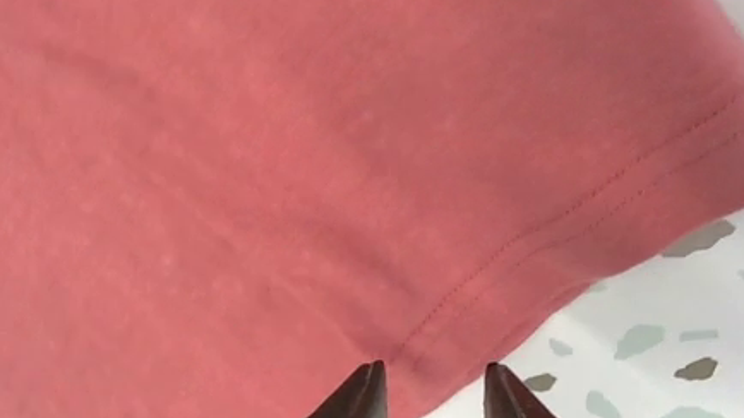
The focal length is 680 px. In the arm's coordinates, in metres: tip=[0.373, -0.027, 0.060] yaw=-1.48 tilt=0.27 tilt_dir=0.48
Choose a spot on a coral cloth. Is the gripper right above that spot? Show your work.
Coral cloth: at (232, 139)
Where the gripper would land: (450, 268)
Offset right in the image ≈ -0.058 m
Offset up in the image ≈ 0.031 m
Image right, in the arm's axes = (cos(yaw), sin(yaw)) = (cos(-1.48), sin(-1.48)) = (0.091, -0.996)
Image up, in the arm's axes = (-sin(yaw), cos(yaw)) = (0.996, 0.091)
Move = offset right · image right + offset up · image up = -0.058 · (0.091, -0.996) + 0.031 · (0.996, 0.091) = (0.026, 0.061) m
Goal = tip + move = (0.373, -0.027) + (0.026, 0.061) = (0.399, 0.034) m
Length of the move = √(0.026² + 0.061²) = 0.066 m
Lined up (within 0.02 m)? 0.066 ≥ 0.02, so no
